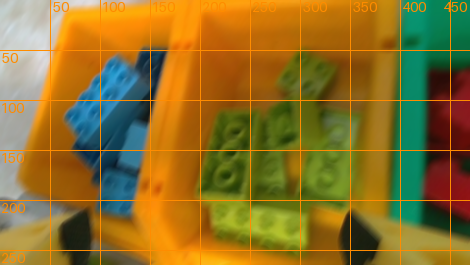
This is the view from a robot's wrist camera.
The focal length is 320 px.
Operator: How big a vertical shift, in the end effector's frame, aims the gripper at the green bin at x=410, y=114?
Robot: up 11 mm
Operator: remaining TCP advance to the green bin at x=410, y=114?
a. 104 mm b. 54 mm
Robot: b. 54 mm
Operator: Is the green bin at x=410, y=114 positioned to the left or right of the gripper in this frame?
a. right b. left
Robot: a. right
